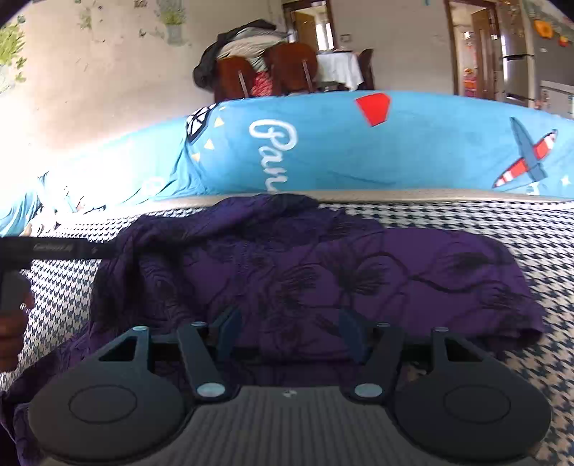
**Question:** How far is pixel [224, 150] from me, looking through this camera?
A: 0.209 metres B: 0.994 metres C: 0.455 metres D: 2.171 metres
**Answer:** C

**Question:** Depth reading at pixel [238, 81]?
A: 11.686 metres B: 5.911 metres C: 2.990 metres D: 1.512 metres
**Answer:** D

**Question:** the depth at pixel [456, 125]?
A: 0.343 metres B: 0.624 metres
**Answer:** A

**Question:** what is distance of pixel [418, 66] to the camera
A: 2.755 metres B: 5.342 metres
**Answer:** A

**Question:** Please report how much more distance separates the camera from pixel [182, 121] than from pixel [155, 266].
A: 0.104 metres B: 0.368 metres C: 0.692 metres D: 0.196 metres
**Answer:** D

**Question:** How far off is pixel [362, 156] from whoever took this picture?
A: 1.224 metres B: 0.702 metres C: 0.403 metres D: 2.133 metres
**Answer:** C

